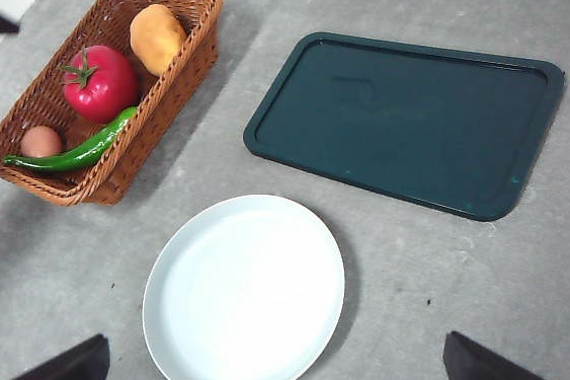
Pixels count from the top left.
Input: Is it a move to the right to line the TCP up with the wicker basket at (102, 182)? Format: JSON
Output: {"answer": false}
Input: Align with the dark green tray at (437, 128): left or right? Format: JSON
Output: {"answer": "right"}
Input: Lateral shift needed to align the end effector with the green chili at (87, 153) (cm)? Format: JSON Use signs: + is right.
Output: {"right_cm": -20.1}
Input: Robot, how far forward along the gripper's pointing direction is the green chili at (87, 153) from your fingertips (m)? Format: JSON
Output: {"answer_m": 0.383}
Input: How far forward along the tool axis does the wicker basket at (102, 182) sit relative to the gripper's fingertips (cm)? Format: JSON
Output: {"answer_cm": 34.8}
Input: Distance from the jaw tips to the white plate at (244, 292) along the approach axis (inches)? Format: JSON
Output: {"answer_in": 10.2}
